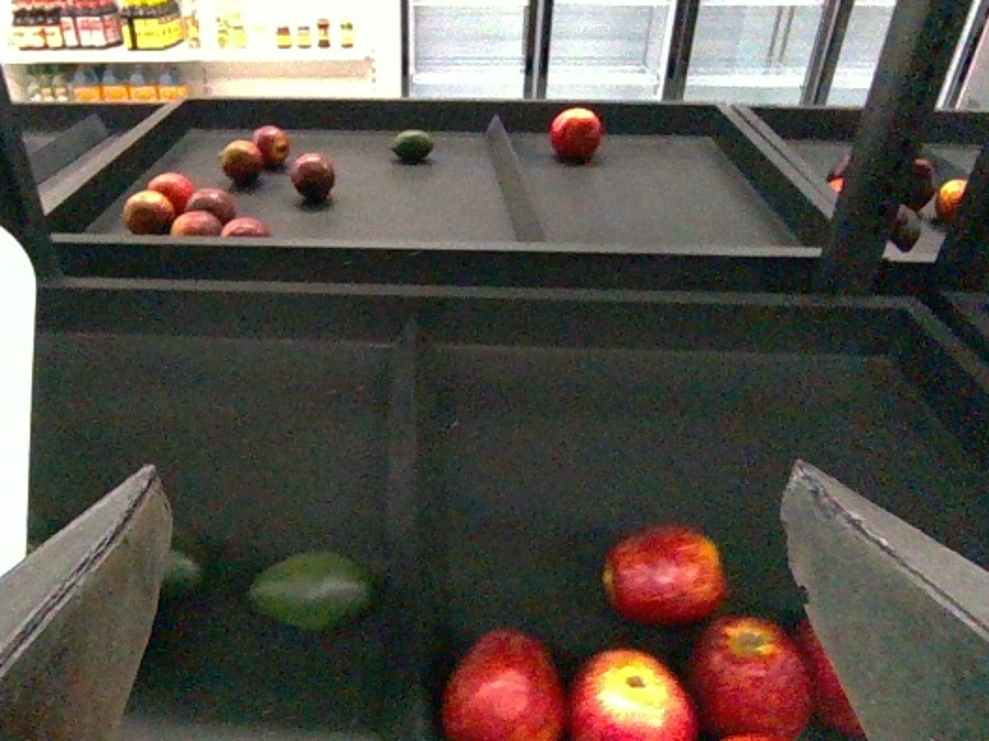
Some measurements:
Could you tell me the width of the avocado at (x=312, y=591)?
Approximately 0.083 m.
